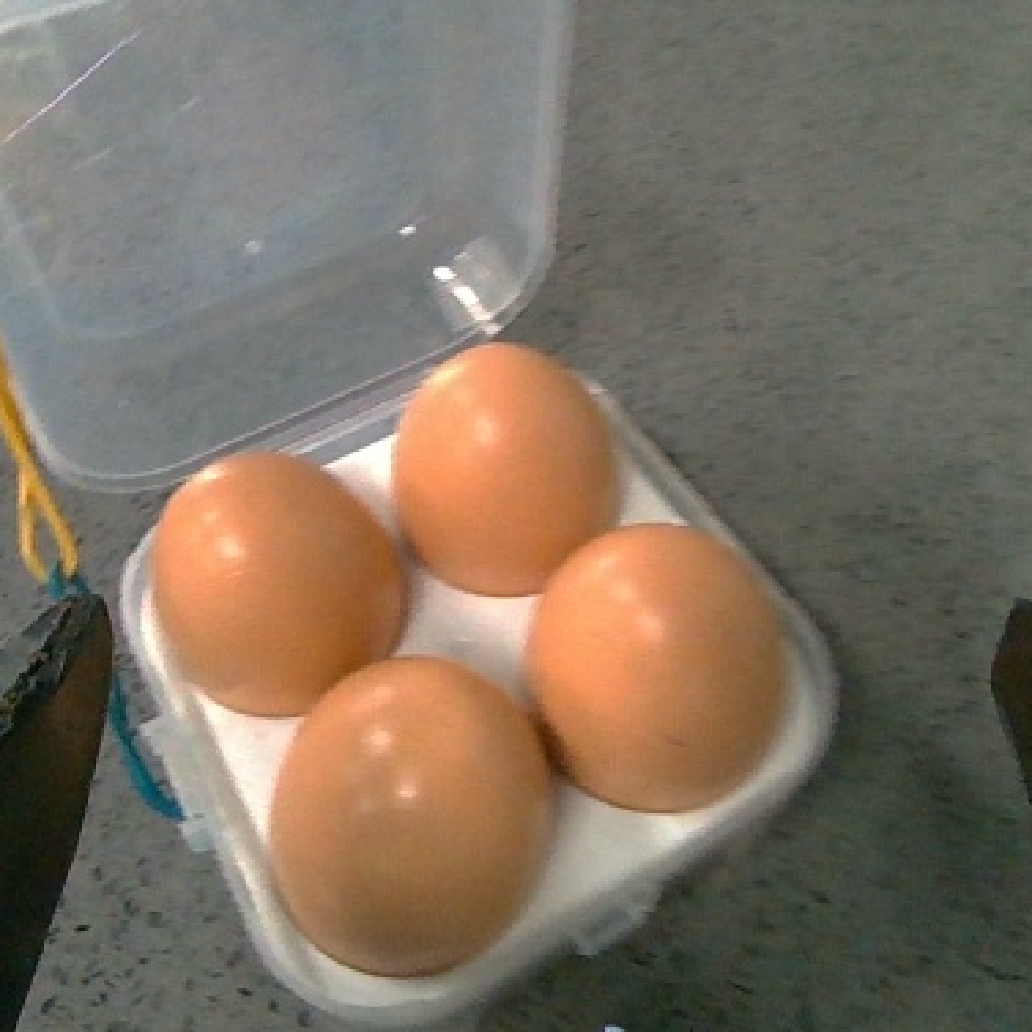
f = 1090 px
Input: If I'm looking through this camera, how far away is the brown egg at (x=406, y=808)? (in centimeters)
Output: 14.7 cm
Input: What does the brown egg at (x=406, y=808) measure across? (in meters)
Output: 0.041 m
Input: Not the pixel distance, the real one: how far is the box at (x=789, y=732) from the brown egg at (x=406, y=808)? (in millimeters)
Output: 66 mm
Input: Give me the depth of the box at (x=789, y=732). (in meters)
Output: 0.174 m
